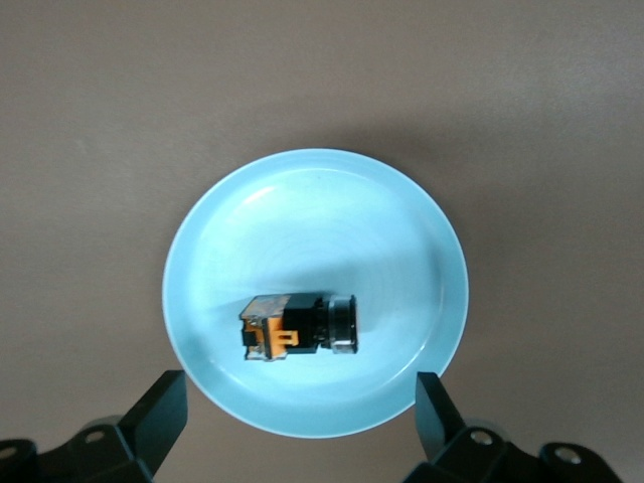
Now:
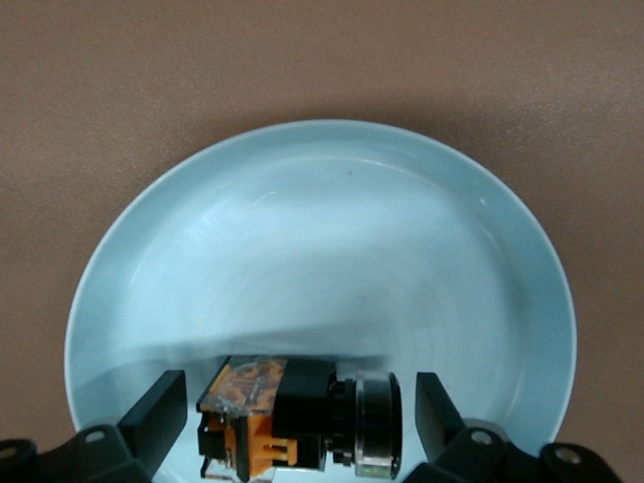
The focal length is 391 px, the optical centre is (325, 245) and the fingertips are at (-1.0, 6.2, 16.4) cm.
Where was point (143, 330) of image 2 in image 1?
[204, 283]
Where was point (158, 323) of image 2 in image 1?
[212, 278]
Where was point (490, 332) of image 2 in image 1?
[419, 272]
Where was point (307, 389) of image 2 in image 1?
[302, 305]
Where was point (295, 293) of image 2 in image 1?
[293, 253]
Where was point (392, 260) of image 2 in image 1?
[352, 229]
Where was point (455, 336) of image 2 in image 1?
[397, 275]
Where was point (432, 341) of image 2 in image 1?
[382, 279]
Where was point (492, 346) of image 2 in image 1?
[421, 281]
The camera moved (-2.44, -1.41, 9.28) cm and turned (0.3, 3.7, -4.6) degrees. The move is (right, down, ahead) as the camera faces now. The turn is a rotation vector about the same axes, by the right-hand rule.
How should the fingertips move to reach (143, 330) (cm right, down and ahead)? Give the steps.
Match in image 1: (204, 283)
Lens distortion: small
With the camera's turn undone = (204, 283) rotated by (-0.3, -3.7, 4.6) degrees = (173, 275)
Disparity in y = 275 − 330 = -55 px
Pixels from centre = 275 − 245 = 30 px
Depth = (focal length × move down − pixels from centre × move ahead) ÷ disparity = (391 × (-1.41) − 30 × 9.28) ÷ (-55) = (-551.31 − 278.4) ÷ (-55) = -829.71 ÷ (-55) = 15.1 cm
Right of the camera = (x − centre x) × depth ÷ focal length = (143 − 325) × 15.1 ÷ 391 = -7.0 cm
Down from the camera = (y − centre y) × depth ÷ focal length = (330 − 245) × 15.1 ÷ 391 = 3.3 cm
From the fingertips = (right, down, depth) − fingertips = (-7.0, 3.3, 15.1) − (-1.0, 6.2, 16.4) = (-6.0, -2.9, -1.3) cm
Would the fingertips close on that exact spot? no
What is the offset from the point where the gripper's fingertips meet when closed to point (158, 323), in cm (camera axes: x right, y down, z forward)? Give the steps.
Match in image 1: (212, 278)
Lens distortion: small
With the camera's turn undone = (212, 278) rotated by (-0.3, -3.7, 4.6) degrees = (182, 270)
Disparity in y = 270 − 323 = -53 px
Pixels from centre = 270 − 245 = 25 px
Depth = (focal length × move down − pixels from centre × move ahead) ÷ disparity = (391 × (-1.41) − 25 × 9.28) ÷ (-53) = (-551.31 − 232) ÷ (-53) = -783.31 ÷ (-53) = 14.8 cm
Right of the camera = (x − centre x) × depth ÷ focal length = (158 − 325) × 14.8 ÷ 391 = -6.3 cm
Down from the camera = (y − centre y) × depth ÷ focal length = (323 − 245) × 14.8 ÷ 391 = 3.0 cm
From the fingertips = (right, down, depth) − fingertips = (-6.3, 3.0, 14.8) − (-1.0, 6.2, 16.4) = (-5.3, -3.2, -1.6) cm
Would the fingertips close on that exact spot? no
